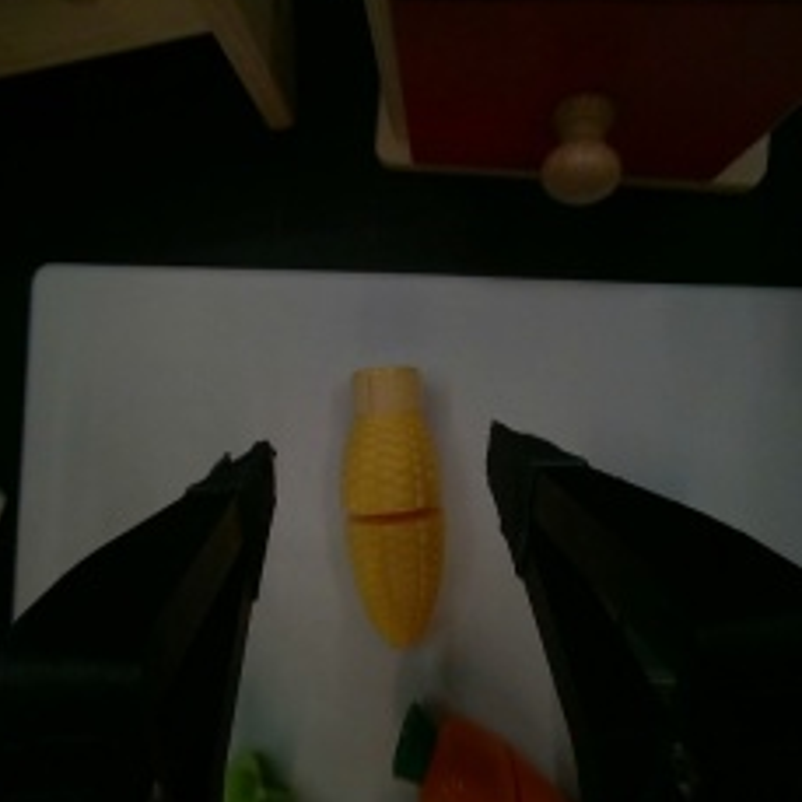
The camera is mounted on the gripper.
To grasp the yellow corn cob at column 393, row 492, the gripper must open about 34 mm.
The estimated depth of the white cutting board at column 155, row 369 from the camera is 256 mm.
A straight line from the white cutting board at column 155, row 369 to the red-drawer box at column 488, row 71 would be 173 mm long.
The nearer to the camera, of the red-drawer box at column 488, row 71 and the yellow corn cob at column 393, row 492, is the red-drawer box.
